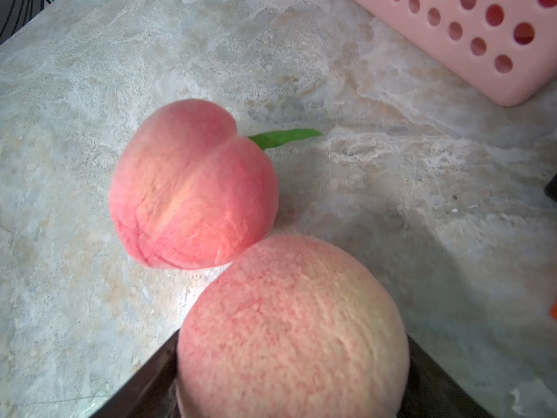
> Need to know the nearer one: the surface at (26,111) or the surface at (39,373). Tell me briefly.
The surface at (39,373), it seems.
> Please tell me the depth of the surface at (187,304) as seen from the camera. Answer in a sentence.
Its depth is about 5.8 in.
> Pick the farther one: the surface at (305,32) or the surface at (438,91). Answer in a sentence.
The surface at (305,32) is the farther one.
> Checking: how far is the surface at (130,360) from my camera right now? Answer in a sentence.
I'd say 5.8 in.
> Would you say the surface at (75,333) lies more than 9.6 in from where the camera is?
no
